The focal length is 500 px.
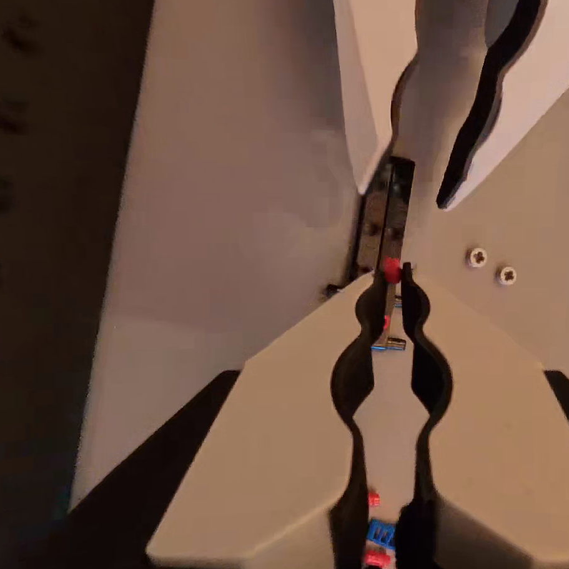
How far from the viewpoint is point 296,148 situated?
184 millimetres

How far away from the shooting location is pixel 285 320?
18.5 cm

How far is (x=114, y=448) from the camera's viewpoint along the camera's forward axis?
7.14 inches

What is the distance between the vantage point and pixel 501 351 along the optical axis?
3.61 inches

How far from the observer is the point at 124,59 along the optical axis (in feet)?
0.567

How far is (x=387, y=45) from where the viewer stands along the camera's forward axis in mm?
129

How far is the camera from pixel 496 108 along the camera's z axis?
0.441ft

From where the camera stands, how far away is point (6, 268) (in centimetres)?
16.0
